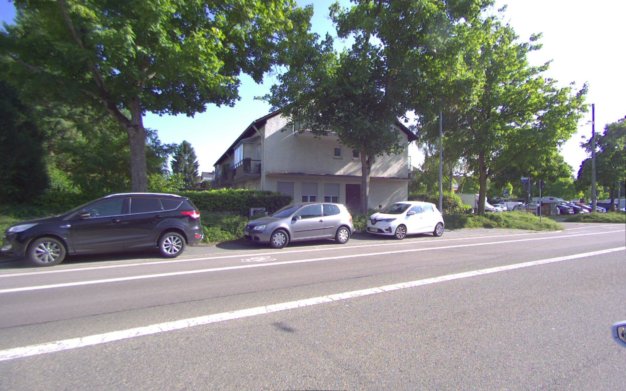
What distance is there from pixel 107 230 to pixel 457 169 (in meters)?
28.2

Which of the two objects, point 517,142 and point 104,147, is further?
point 517,142

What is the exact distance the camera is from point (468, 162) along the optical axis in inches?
940

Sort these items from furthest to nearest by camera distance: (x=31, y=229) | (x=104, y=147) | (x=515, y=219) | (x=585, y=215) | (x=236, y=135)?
1. (x=585, y=215)
2. (x=236, y=135)
3. (x=515, y=219)
4. (x=104, y=147)
5. (x=31, y=229)

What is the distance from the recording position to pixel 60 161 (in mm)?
24258

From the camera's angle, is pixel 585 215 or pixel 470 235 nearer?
pixel 470 235

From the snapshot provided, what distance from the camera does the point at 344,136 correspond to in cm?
1485

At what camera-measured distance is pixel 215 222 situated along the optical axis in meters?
12.2

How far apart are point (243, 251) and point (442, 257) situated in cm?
556

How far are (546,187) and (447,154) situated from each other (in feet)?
187

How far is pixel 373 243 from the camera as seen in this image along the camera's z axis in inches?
446

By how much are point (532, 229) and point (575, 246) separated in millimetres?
9148

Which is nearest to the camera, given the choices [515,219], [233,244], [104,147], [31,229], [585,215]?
[31,229]

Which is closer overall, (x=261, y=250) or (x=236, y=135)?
(x=261, y=250)

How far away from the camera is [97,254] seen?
8705 millimetres

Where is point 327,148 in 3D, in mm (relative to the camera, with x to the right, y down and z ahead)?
(894, -3551, 23873)

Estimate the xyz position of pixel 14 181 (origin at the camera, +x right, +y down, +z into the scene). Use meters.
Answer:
(-11.86, -0.64, 12.65)

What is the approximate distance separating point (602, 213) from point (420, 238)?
27.2 m

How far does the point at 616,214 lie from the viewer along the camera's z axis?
95.1 ft

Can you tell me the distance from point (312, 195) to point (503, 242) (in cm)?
1449

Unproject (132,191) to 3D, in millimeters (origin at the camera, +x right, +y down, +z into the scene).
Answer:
(-5448, -188, 9547)

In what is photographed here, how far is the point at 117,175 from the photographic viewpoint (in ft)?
46.5

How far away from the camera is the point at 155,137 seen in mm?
15699
